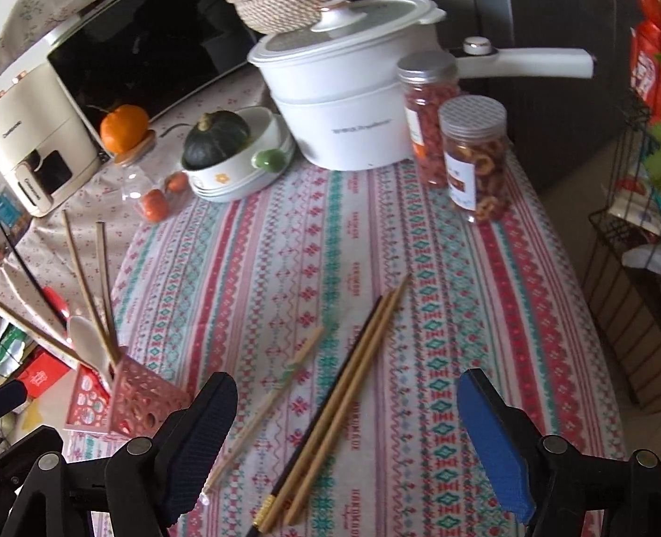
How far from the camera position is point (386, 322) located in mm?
297

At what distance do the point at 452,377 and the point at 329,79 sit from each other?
310 millimetres

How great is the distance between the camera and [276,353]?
316mm

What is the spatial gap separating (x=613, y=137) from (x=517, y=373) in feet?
3.01

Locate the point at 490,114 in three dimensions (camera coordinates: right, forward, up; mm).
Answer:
(134, 245, 132)

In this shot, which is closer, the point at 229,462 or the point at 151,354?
the point at 229,462

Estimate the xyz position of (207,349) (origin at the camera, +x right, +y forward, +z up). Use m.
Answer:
(-0.133, 0.343, -0.086)

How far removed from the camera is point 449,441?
0.22m

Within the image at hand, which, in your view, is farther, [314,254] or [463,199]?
[314,254]

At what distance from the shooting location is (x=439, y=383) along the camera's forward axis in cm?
24.9

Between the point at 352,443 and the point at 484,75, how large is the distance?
43.6 cm

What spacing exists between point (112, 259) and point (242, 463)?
2.152 feet

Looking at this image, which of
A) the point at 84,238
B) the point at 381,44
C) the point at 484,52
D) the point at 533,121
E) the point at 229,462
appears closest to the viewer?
the point at 229,462

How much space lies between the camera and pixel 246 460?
0.842ft

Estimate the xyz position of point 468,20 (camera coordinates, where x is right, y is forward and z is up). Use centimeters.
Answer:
(23.2, 43.7, 43.6)

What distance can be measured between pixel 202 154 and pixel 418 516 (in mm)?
483

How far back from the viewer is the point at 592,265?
416mm

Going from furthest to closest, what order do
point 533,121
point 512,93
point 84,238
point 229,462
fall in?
point 84,238 → point 533,121 → point 512,93 → point 229,462

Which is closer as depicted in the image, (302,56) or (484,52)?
(302,56)

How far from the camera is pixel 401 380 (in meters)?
0.26

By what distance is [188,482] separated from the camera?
67 millimetres

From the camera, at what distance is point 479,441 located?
0.09 metres

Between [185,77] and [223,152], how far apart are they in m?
0.25
